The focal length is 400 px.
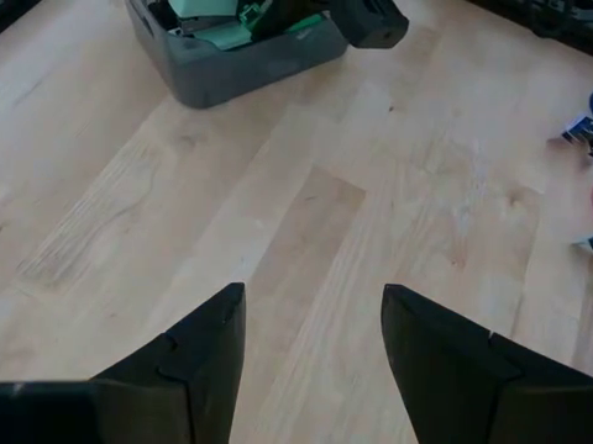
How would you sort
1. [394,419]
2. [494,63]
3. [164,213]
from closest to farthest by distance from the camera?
[394,419], [164,213], [494,63]

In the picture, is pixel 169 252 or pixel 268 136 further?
pixel 268 136

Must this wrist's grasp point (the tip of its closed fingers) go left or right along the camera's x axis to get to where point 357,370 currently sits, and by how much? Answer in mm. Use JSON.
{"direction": "right", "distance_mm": 37}

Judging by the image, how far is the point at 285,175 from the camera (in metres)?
0.32

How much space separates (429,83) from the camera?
15.28 inches

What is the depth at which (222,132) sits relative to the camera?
329mm

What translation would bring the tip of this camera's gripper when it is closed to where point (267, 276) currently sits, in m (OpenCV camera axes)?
(-0.025, 0.019, 0.175)

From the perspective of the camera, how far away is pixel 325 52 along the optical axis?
36.5 cm

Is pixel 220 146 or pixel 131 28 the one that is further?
pixel 131 28

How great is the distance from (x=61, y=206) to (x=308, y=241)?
0.18m

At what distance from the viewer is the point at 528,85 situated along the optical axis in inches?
16.05

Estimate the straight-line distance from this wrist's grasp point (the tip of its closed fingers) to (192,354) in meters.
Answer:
0.05

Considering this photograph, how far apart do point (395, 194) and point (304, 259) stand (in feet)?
0.32

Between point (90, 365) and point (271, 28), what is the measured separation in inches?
10.70

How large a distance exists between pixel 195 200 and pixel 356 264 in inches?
5.11

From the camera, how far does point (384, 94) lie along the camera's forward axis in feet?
1.23

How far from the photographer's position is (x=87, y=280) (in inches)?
10.35

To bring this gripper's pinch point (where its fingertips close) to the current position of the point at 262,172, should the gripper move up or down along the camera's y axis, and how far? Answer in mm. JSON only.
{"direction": "up", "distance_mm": 60}

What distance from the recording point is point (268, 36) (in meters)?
0.32

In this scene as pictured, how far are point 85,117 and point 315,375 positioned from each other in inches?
10.45

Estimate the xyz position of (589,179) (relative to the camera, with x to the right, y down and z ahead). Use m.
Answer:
(0.261, -0.038, 0.370)

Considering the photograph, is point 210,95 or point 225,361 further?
point 210,95

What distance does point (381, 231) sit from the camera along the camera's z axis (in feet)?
1.03

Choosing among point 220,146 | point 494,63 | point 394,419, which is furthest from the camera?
point 494,63

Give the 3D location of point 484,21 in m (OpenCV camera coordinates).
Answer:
(0.200, -0.214, 0.438)

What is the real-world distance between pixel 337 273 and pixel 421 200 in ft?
0.32

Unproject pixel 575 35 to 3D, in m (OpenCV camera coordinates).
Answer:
(0.289, -0.195, 0.432)
